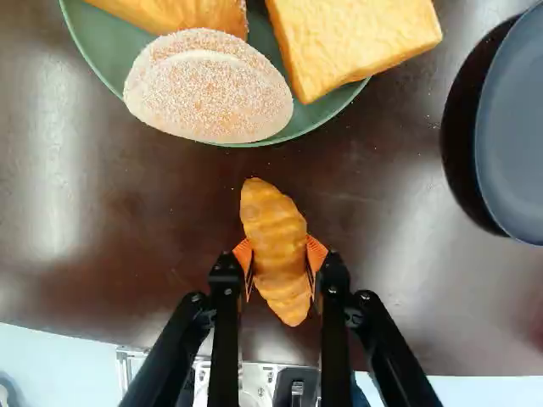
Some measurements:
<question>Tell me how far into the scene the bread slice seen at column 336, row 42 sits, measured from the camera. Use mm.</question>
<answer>approximately 139 millimeters</answer>
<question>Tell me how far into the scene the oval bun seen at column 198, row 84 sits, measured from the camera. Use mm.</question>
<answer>approximately 113 millimeters</answer>
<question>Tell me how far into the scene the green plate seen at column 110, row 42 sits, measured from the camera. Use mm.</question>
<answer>approximately 150 millimeters</answer>
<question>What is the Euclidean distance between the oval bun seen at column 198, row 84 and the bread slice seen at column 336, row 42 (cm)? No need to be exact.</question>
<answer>approximately 10 centimeters</answer>
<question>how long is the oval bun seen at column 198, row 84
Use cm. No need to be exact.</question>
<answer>approximately 10 centimeters</answer>
